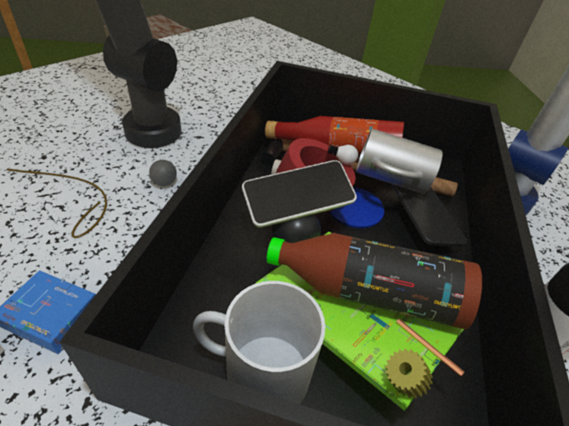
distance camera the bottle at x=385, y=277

Roughly 384 millimeters.

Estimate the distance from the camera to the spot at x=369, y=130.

Roughly 621 millimeters.

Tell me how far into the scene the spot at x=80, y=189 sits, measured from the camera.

Roughly 604 millimeters.

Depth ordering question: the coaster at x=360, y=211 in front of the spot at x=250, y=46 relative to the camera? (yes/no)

Yes.

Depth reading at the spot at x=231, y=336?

Roughly 380 millimeters.

